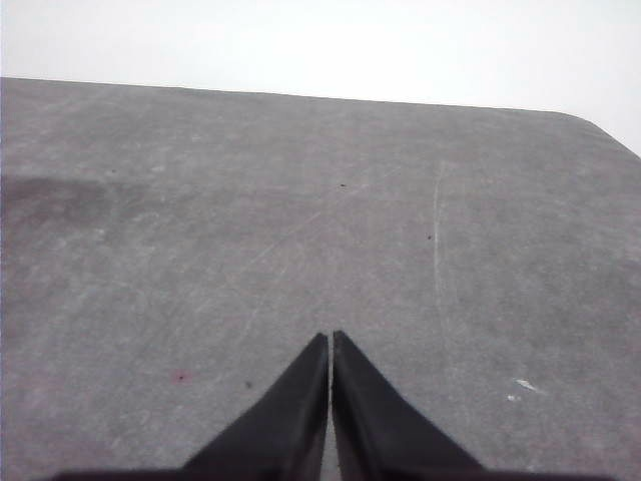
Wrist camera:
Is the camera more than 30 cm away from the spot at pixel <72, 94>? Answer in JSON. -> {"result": true}
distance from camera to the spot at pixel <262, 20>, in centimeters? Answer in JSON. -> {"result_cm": 64.4}
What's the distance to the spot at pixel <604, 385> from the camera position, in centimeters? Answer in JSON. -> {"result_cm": 26.3}
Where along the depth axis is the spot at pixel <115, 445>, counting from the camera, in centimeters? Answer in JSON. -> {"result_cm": 21.4}
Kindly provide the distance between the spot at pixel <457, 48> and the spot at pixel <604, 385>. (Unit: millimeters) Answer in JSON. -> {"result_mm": 535}
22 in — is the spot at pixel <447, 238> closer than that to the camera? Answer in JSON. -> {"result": true}
